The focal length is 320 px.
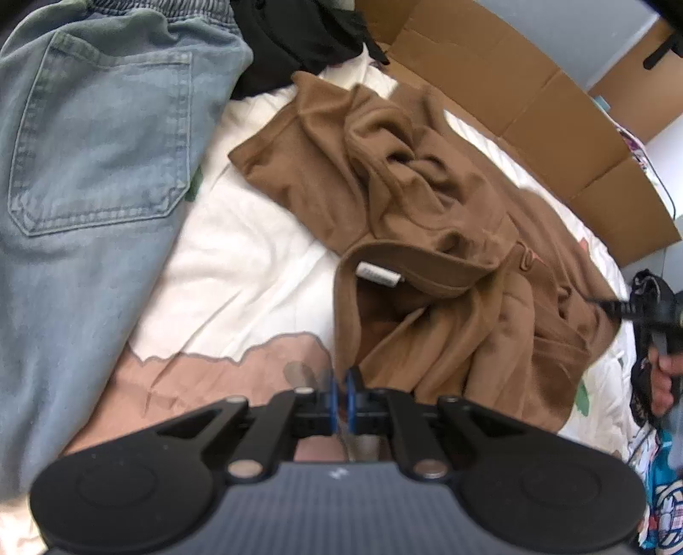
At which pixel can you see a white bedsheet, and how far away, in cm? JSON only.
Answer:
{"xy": [239, 273], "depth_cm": 21.8}

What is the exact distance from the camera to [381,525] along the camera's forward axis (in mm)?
44

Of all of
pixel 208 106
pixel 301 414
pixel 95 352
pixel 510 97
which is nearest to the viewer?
pixel 301 414

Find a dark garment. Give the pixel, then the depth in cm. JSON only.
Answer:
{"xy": [290, 38], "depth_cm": 27.2}

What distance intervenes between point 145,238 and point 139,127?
88mm

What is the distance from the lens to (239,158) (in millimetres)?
230

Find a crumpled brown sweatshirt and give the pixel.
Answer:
(431,238)

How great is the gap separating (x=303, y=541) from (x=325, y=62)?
42.5 centimetres

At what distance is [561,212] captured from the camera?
1.580 ft

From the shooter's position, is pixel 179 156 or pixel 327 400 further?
pixel 179 156

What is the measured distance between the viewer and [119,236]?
17.0 centimetres

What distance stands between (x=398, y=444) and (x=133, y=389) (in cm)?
17.8

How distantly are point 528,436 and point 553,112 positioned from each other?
0.654m

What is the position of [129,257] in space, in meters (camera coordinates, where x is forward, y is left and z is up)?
(0.173, 0.139, 0.029)

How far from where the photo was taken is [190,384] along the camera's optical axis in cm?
18.1

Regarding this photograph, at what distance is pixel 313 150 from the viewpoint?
0.240 metres

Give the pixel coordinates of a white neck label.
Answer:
[379, 275]

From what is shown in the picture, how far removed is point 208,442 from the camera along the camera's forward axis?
0.066 metres

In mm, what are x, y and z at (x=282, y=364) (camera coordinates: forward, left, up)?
(203, 38, -42)

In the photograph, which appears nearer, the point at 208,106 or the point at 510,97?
the point at 208,106

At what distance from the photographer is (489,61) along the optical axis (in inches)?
16.78
